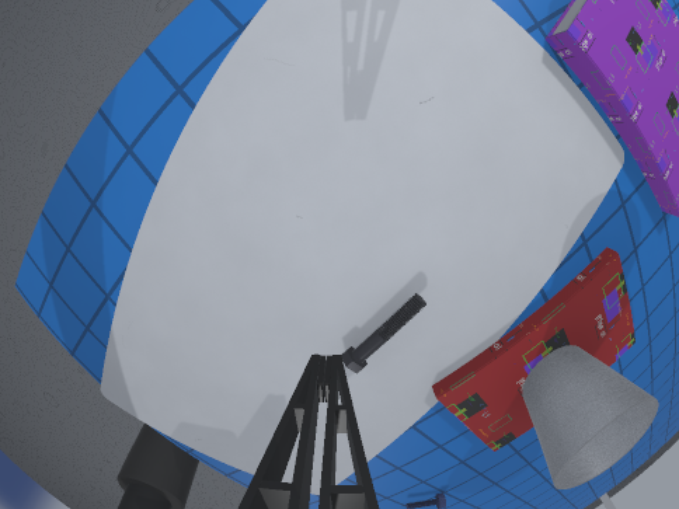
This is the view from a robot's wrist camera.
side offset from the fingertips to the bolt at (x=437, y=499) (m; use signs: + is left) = -0.099
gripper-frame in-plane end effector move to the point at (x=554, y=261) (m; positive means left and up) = [-0.147, 0.003]
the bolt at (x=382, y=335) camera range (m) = 0.188
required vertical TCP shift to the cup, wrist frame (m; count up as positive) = -0.065
